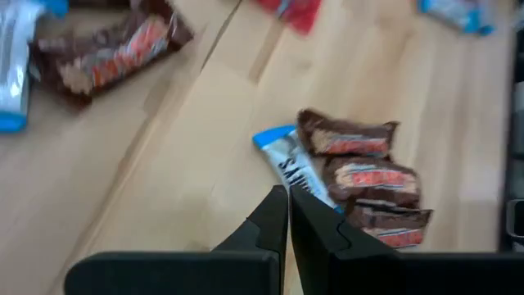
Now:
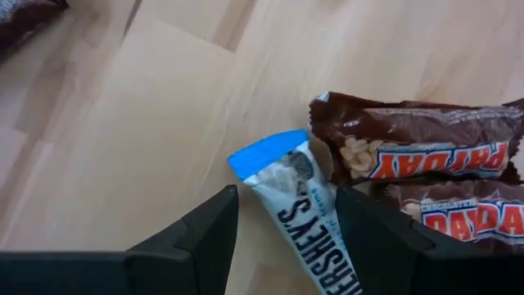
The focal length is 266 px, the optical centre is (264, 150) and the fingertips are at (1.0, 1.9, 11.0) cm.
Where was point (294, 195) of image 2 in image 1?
[287, 155]
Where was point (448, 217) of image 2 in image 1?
[362, 174]
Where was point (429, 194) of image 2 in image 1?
[353, 161]
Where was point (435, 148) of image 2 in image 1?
[354, 138]
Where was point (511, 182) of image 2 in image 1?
[389, 161]
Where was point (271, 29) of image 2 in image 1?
[276, 75]
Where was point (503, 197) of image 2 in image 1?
[386, 166]
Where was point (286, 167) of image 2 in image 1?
[284, 142]
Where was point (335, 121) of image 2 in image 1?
[308, 122]
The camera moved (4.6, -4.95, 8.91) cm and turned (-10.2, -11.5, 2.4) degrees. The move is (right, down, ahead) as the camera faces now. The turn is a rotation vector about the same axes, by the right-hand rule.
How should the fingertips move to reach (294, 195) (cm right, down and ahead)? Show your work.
Match in image 1: (287, 155)
Lens distortion: small
Corrected for the turn = (287, 155) rotated by (10.2, 11.5, -2.4) degrees = (342, 104)
Shift in y = 104 - 195 = -91 px
Pixels from centre = 104 - 150 = -46 px
Depth = (focal length · move down - pixels from centre · move ahead) / shift = (266 · (-4.95) - (-46) · 8.91) / (-91) = (-1316.7 - (-409.86)) / (-91) = -906.84 / (-91) = 10.0 cm
Right of the camera = (x - centre x) · depth / focal length = (294 - 264) · 10.0 / 266 = 1.1 cm
Down from the camera = (y - centre y) · depth / focal length = (195 - 150) · 10.0 / 266 = 1.7 cm
Offset = (right, down, depth) - fingertips = (1.1, 1.7, 10.0) - (1.0, 1.9, 11.0) = (0.1, -0.2, -1.0) cm
Is that point where the fingertips would close? yes
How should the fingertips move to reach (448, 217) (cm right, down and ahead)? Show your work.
Match in image 1: (362, 174)
Lens distortion: small
Corrected for the turn = (362, 174) rotated by (10.2, 11.5, -2.4) degrees = (429, 121)
Shift in y = 121 - 217 = -96 px
Pixels from centre = 121 - 150 = -29 px
Depth = (focal length · move down - pixels from centre · move ahead) / shift = (266 · (-4.95) - (-29) · 8.91) / (-96) = (-1316.7 - (-258.39)) / (-96) = -1058.31 / (-96) = 11.0 cm
Right of the camera = (x - centre x) · depth / focal length = (448 - 264) · 11.0 / 266 = 7.6 cm
Down from the camera = (y - centre y) · depth / focal length = (217 - 150) · 11.0 / 266 = 2.8 cm
Offset = (right, down, depth) - fingertips = (7.6, 2.8, 11.0) - (1.0, 1.9, 11.0) = (6.6, 0.9, 0.0) cm
Is that point where the fingertips would close? no
